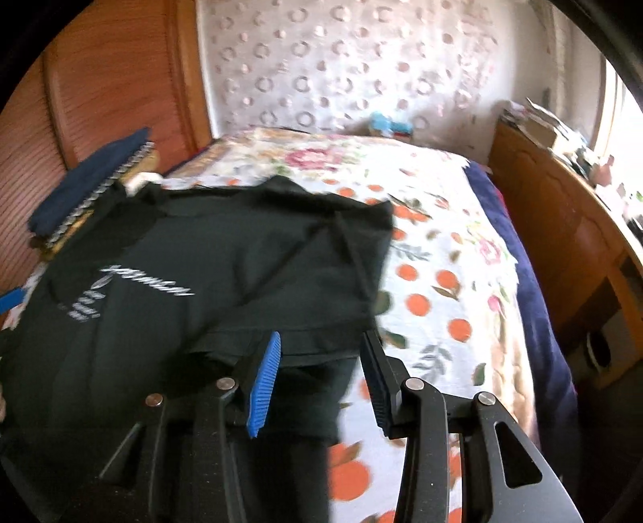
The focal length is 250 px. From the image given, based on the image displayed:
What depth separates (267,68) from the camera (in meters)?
1.398

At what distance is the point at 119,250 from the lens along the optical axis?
0.207 metres

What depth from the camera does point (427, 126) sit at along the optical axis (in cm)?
148.7

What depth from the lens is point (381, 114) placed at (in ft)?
5.003

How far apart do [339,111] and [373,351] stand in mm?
1964

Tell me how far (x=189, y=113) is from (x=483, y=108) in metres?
1.941

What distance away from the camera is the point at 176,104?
2.877 ft

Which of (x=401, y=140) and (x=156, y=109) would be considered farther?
(x=401, y=140)

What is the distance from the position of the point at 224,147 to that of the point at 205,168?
228 millimetres

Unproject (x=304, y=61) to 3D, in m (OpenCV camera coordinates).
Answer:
(-0.115, -1.561, 1.330)

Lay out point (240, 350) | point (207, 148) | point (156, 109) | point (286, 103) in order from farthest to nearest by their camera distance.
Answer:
point (286, 103) > point (207, 148) > point (156, 109) > point (240, 350)

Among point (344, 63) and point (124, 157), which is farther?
point (344, 63)

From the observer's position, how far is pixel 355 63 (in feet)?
4.208

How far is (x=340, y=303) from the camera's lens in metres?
0.167

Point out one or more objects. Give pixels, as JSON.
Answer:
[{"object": "sleeve", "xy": [306, 346]}]

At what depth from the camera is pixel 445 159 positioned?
98.4 centimetres

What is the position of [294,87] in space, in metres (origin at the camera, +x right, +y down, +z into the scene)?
(-0.189, -1.418, 1.501)

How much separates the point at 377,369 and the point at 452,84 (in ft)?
6.515
